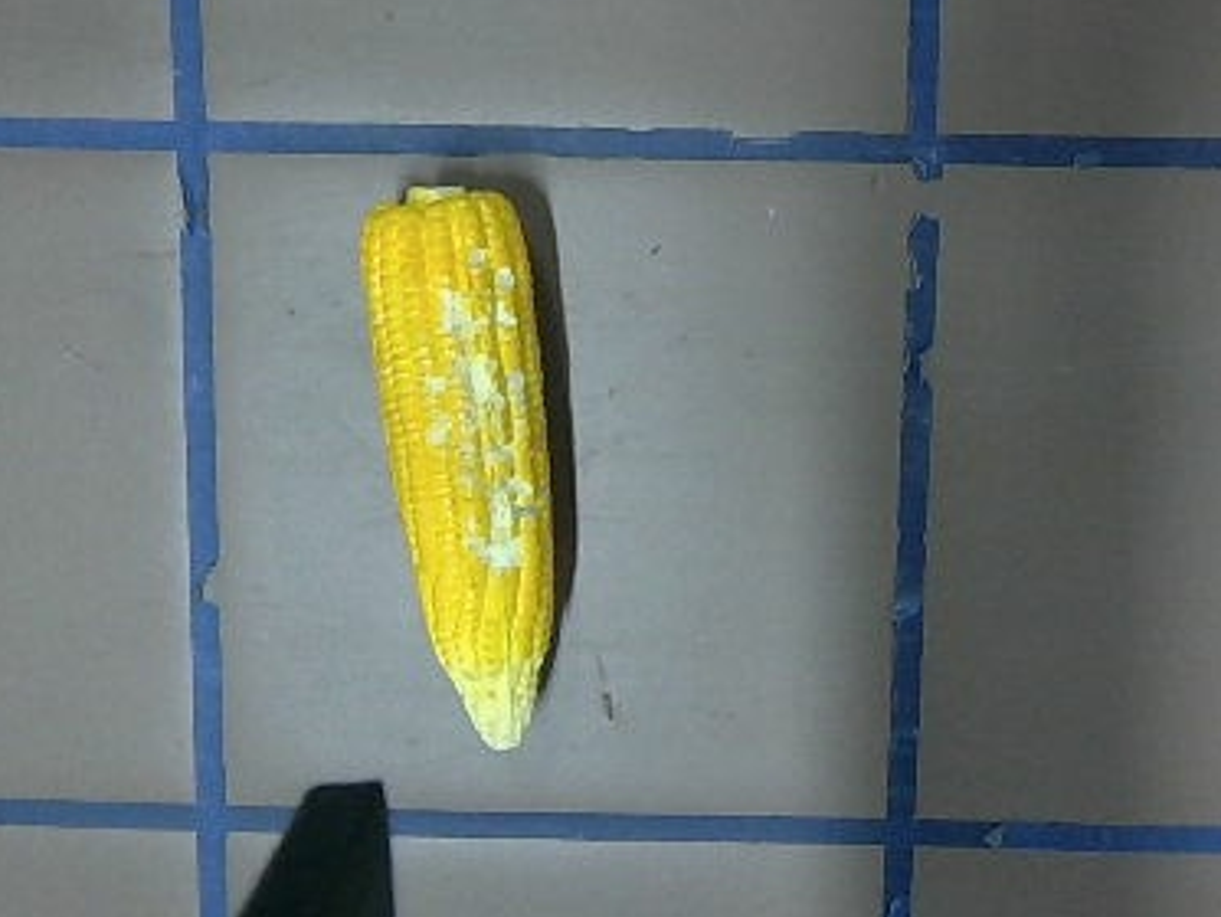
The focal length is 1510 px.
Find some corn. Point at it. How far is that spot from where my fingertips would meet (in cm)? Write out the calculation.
Where the fingertips would meet: pixel (839, 811), depth ≈ 16.0 cm
Corn: pixel (440, 253), depth ≈ 46.8 cm
Ahead = object depth − fingertip depth = 46.8 − 16.0 = 30.8 cm
Right of the fingertips ≈ -10.1 cm
Down from the fingertips ≈ -6.0 cm
Total distance = √(ahead² + right² + down²) = √(30.8² + (-10.1)² + (-6.0)²) = 33.0 cm
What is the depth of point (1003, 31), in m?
0.49
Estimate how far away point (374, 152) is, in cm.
49.6
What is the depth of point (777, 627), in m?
0.52
